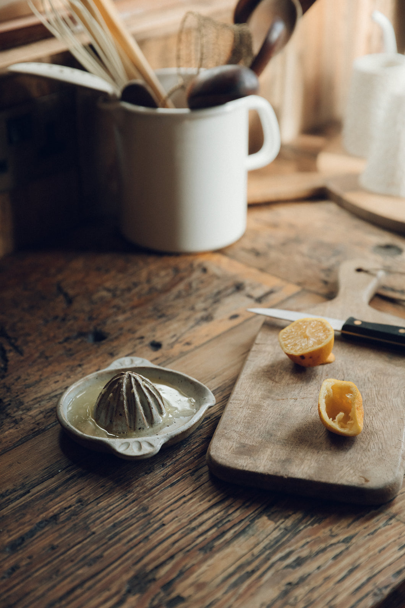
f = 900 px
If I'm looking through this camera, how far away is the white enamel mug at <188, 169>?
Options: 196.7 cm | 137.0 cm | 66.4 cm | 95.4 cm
95.4 cm

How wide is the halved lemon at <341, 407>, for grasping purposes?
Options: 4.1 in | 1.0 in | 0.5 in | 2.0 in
2.0 in

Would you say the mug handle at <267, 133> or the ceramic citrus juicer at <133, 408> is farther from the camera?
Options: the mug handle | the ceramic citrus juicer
the mug handle

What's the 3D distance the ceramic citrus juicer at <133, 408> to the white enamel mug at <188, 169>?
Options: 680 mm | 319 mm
319 mm

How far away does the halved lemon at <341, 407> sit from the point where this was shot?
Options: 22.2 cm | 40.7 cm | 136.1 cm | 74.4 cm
74.4 cm

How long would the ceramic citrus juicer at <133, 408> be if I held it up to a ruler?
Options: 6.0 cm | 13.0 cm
13.0 cm

